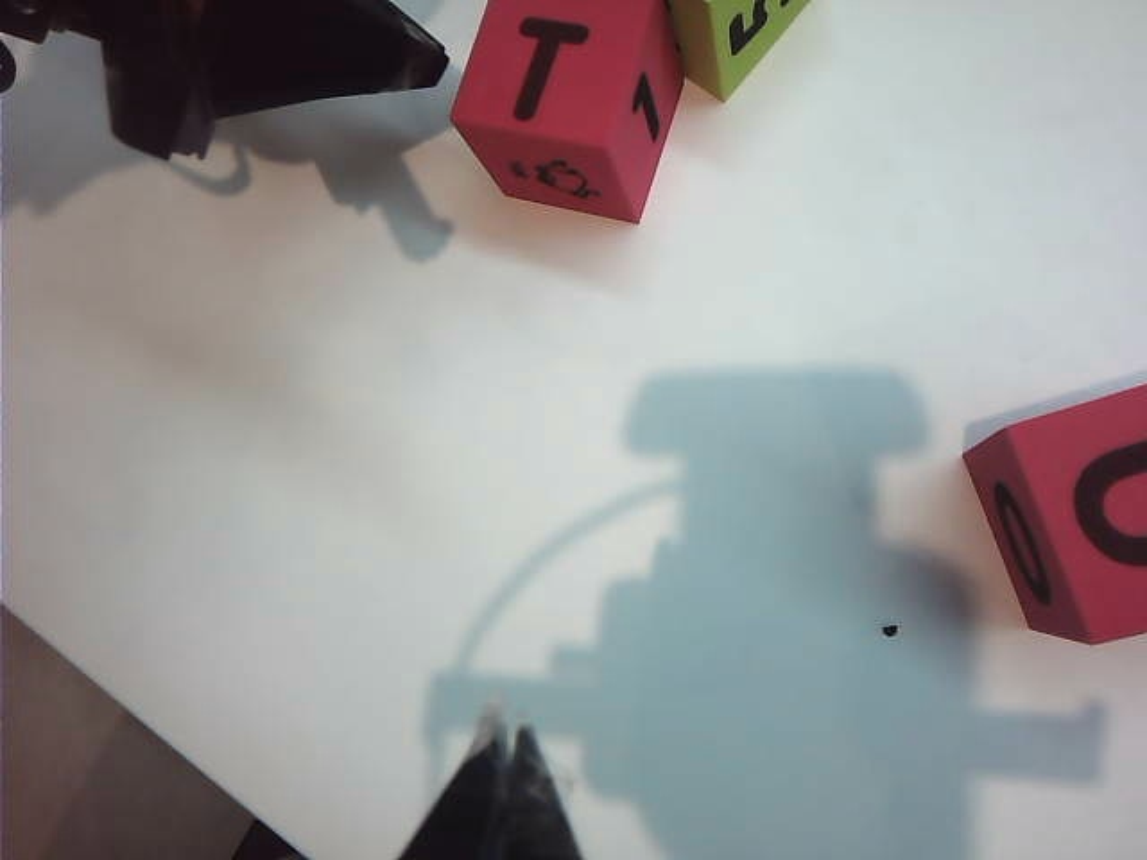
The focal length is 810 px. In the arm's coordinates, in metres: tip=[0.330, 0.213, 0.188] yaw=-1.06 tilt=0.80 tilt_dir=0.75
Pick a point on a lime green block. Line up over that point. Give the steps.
Lime green block: pixel (726, 36)
Where the gripper would land: (680, 669)
Gap right in the picture ≈ 0.020 m
Gap up in the picture ≈ 0.180 m
Picture right, in the arm's axes = (cos(yaw), sin(yaw)) = (cos(-1.06), sin(-1.06)) = (0.489, -0.872)
Picture up, in the arm's axes = (-sin(yaw), cos(yaw)) = (0.872, 0.489)
Move = gap right × picture right + gap up × picture up = 0.020 × (0.489, -0.872) + 0.180 × (0.872, 0.489) = (0.167, 0.071) m
New position = tip + move = (0.330, 0.213) + (0.167, 0.071) = (0.497, 0.284) m
Length of the move = √(0.167² + 0.071²) = 0.181 m
Lined up before moving (within 0.02 m)? 0.181 ≥ 0.02, so no
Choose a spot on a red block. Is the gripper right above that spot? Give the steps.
Red block: pixel (1061, 475)
Where the gripper would land: (680, 669)
Gap right in the picture ≈ 0.091 m
Gap up in the picture ≈ 0.048 m
Picture right, in the arm's axes = (cos(yaw), sin(yaw)) = (cos(-1.06), sin(-1.06)) = (0.489, -0.872)
Picture up, in the arm's axes = (-sin(yaw), cos(yaw)) = (0.872, 0.489)
Move = gap right × picture right + gap up × picture up = 0.091 × (0.489, -0.872) + 0.048 × (0.872, 0.489) = (0.086, -0.056) m
New position = tip + move = (0.330, 0.213) + (0.086, -0.056) = (0.416, 0.157) m
Length of the move = √(0.086² + (-0.056)²) = 0.103 m
Lined up (within 0.02 m)? 0.103 ≥ 0.02, so no
